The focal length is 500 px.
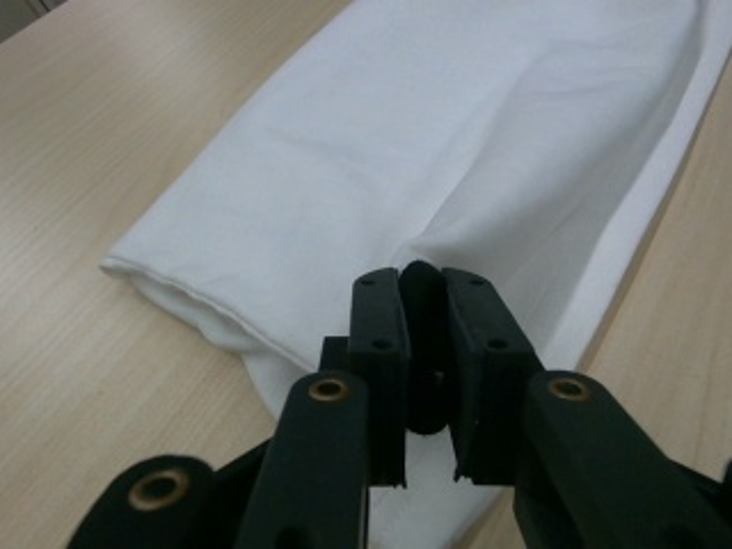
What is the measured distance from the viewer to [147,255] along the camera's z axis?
0.655 feet

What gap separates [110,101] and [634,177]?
12.03 inches

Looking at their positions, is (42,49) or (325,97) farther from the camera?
(42,49)

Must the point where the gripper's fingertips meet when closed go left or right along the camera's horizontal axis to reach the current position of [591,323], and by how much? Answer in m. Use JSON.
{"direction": "right", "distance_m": 0.053}

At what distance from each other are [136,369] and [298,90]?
157 mm

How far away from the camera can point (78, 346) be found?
0.630 feet

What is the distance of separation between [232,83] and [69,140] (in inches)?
4.12

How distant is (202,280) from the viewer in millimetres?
186

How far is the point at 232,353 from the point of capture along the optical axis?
0.559 ft

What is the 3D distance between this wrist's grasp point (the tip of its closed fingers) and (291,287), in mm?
76

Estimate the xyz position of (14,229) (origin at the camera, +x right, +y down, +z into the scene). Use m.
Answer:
(-0.179, -0.023, 0.255)

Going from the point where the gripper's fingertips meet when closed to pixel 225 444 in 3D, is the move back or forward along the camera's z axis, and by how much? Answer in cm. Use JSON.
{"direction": "forward", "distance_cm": 3.6}

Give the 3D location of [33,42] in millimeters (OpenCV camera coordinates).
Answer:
(-288, -201, 434)

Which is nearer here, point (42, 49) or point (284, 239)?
point (284, 239)

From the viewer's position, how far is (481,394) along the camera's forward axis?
0.076 metres

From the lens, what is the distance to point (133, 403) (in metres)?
0.168

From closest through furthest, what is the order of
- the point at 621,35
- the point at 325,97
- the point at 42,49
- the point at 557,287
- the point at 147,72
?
the point at 557,287 < the point at 621,35 < the point at 325,97 < the point at 147,72 < the point at 42,49

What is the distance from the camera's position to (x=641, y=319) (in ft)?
0.457

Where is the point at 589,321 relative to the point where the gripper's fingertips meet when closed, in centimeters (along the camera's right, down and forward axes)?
(5.3, 0.6, 2.9)

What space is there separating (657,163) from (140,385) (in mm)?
196

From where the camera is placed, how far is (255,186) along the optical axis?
21.5 centimetres

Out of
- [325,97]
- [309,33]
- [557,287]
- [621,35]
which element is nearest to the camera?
[557,287]

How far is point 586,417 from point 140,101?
1.053ft

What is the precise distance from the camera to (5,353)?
20.1cm

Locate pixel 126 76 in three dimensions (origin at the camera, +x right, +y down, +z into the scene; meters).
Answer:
(-0.160, -0.133, 0.335)

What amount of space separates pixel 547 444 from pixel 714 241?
124 mm

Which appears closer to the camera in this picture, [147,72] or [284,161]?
[284,161]
